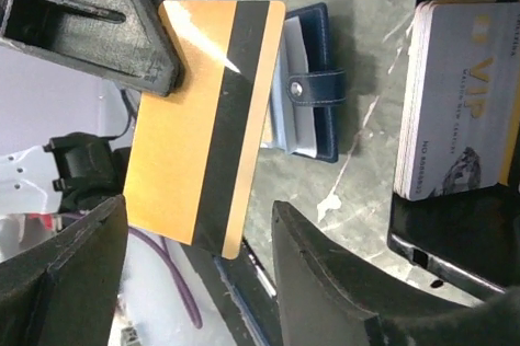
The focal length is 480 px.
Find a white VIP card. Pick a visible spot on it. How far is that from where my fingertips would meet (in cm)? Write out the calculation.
Where the fingertips would meet: at (197, 207), depth ≈ 14.9 cm
White VIP card: at (476, 30), depth ≈ 19.5 cm
Forward = object depth − fingertip depth = 19.5 − 14.9 = 4.6 cm
Right of the fingertips ≈ 11.3 cm
Down from the fingertips ≈ -6.7 cm
Total distance = √(forward² + right² + down²) = √(4.6² + 11.3² + (-6.7)²) = 13.9 cm
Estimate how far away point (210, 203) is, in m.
0.163
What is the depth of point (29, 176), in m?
0.491
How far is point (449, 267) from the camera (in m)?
0.174
